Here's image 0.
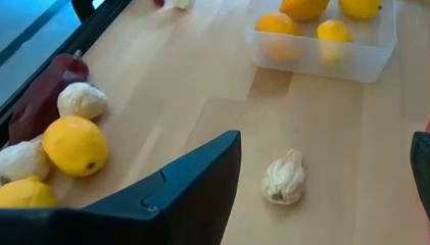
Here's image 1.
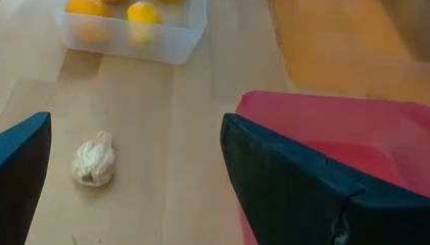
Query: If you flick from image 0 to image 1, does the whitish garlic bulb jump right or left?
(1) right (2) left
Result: (2)
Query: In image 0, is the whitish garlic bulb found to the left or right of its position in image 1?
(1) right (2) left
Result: (1)
